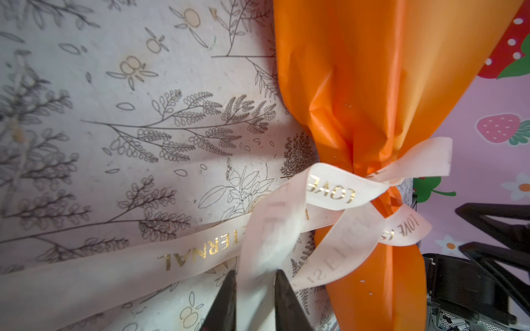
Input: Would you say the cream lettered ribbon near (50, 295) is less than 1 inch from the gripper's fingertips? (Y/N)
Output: N
